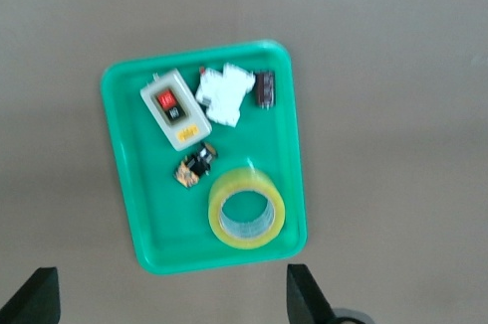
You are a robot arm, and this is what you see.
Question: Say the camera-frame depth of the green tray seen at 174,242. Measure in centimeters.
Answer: It's about 61.8 cm away.

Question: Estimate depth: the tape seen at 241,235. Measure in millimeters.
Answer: Maybe 576 mm.

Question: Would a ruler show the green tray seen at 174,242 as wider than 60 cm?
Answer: No.

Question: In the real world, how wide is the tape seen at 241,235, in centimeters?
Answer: It measures about 10.9 cm.

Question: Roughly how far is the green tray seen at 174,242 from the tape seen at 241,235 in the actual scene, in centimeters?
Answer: Around 11.3 cm, point to point.

